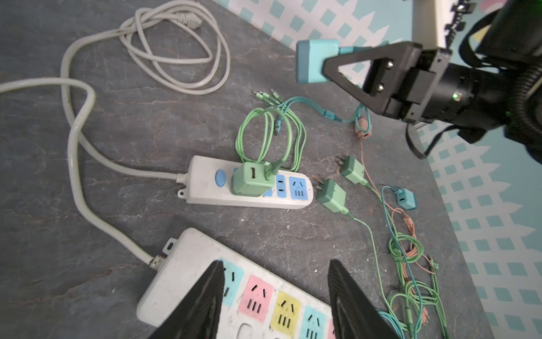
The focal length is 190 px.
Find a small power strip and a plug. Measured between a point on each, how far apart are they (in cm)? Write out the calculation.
Small power strip: pixel (268, 310), depth: about 21.2 cm
Plug: pixel (353, 170), depth: about 39.8 cm
Difference in the image plane: about 22.2 cm
Depth difference = 39.8 - 21.2 = 18.6 cm
Distance = sqrt(difference in the image plane^2 + depth difference^2) = sqrt(22.2^2 + 18.6^2) = 29.0 cm
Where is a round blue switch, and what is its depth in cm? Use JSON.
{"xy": [221, 174], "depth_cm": 24.2}
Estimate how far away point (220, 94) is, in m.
0.325
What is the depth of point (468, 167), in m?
0.652
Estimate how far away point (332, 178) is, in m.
0.397
